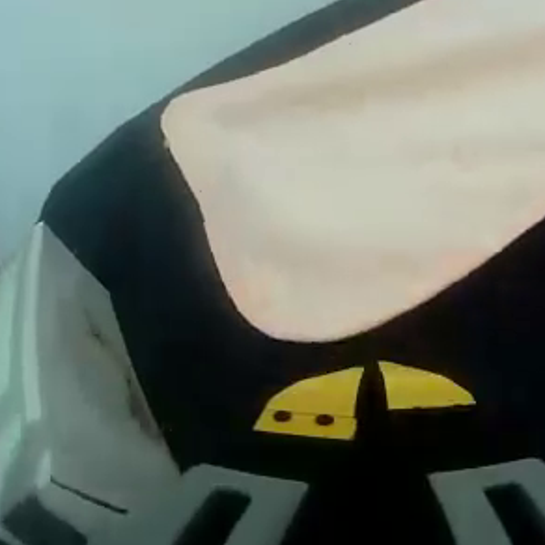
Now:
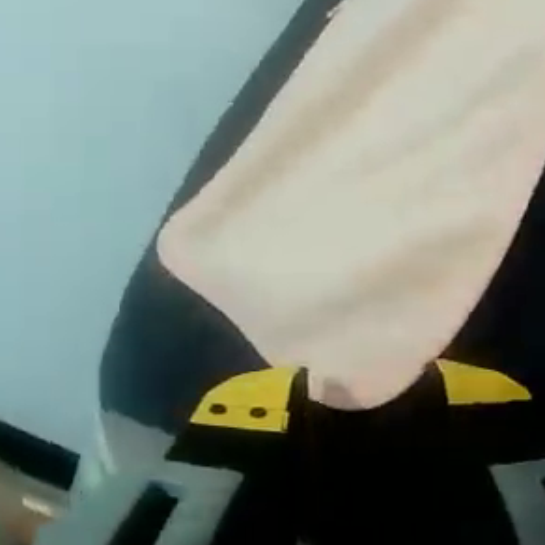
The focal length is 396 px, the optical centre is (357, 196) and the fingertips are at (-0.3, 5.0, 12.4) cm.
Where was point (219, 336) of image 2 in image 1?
[185, 226]
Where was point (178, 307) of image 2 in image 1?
[158, 170]
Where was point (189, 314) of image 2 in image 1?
[166, 181]
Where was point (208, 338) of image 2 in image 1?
[174, 221]
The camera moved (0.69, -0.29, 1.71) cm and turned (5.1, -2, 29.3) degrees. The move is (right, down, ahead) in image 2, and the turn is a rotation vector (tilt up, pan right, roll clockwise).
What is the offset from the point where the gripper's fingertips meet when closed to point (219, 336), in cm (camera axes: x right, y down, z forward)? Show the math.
Same point in image 1: (185, 226)
Lens distortion: too large to triangulate
Estimated depth ~ 22.6 cm
Right of the camera ~ -8.6 cm
Down from the camera ~ 8.8 cm
Offset = (right, down, depth) - fingertips = (-8.6, 8.8, 22.6) - (-0.3, 5.0, 12.4) = (-8.3, 3.8, 10.2) cm
Between the fingers? no
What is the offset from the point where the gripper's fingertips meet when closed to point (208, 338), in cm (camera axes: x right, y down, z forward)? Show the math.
Same point in image 1: (174, 221)
Lens distortion: too large to triangulate
Estimated depth ~ 23.6 cm
Right of the camera ~ -9.8 cm
Down from the camera ~ 9.4 cm
Offset = (right, down, depth) - fingertips = (-9.8, 9.4, 23.6) - (-0.3, 5.0, 12.4) = (-9.5, 4.4, 11.2) cm
Between the fingers? no
